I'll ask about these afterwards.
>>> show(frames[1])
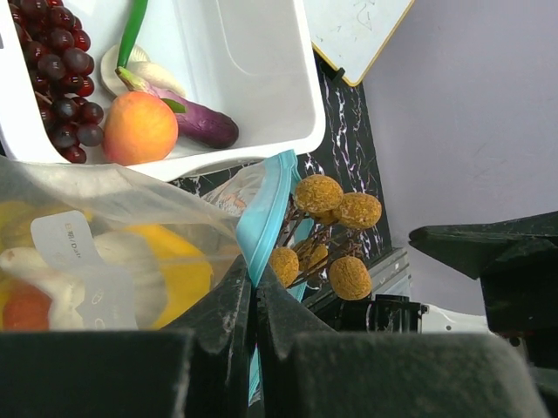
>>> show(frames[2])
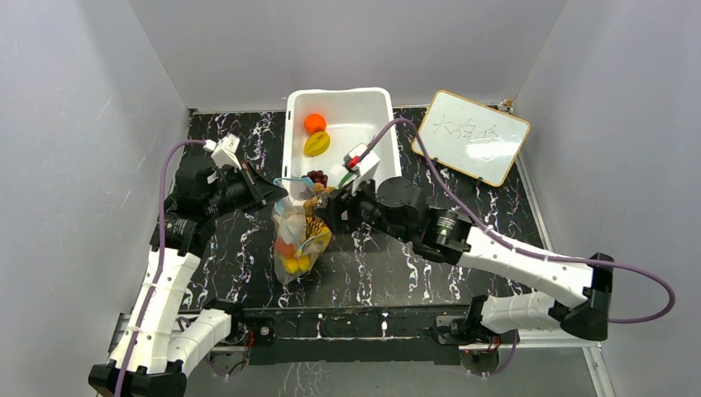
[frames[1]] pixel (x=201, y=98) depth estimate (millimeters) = 479
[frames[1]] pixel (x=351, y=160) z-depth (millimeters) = 753
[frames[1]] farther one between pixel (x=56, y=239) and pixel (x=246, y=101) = pixel (x=246, y=101)
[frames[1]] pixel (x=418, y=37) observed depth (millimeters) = 771
